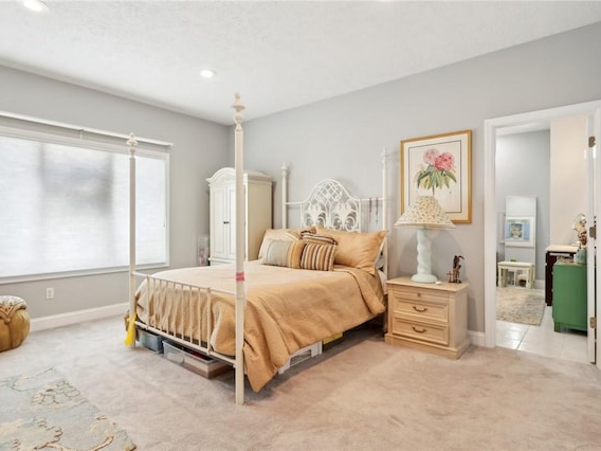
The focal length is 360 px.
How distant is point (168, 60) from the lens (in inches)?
134

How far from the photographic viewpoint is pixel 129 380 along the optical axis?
8.37ft

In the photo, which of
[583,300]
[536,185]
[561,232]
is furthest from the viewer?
[536,185]

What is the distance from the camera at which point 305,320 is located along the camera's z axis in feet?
8.99

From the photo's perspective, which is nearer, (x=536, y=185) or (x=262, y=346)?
(x=262, y=346)

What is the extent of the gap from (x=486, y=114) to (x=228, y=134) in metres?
3.73

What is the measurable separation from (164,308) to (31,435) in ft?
3.88

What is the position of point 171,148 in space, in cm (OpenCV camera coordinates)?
(-179, -107, 496)

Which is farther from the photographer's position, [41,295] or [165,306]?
[41,295]

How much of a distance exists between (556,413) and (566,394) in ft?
1.09

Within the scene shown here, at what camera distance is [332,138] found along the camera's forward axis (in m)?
4.42

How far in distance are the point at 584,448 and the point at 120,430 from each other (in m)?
2.40

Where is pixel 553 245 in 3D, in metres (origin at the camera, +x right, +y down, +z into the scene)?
(3.69, 0.29, 5.33)

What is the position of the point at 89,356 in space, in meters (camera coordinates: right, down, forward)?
(-1.80, 1.11, 3.01)

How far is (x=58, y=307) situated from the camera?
392 centimetres

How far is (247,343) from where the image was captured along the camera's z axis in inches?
90.6

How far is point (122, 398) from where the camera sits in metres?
2.29

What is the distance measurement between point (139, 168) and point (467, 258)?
158 inches

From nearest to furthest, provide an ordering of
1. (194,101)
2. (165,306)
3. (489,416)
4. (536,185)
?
1. (489,416)
2. (165,306)
3. (194,101)
4. (536,185)

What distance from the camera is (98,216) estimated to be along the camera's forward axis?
4274 mm

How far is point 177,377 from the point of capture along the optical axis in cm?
260

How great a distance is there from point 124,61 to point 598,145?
162 inches

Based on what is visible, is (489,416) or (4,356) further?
(4,356)
